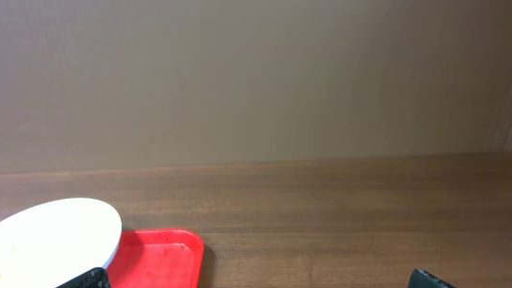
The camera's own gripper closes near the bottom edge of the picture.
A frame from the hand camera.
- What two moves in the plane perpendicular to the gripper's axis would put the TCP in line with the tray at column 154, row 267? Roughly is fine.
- Left by 12 centimetres, down by 18 centimetres.
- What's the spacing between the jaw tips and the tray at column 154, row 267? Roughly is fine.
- 30 centimetres.
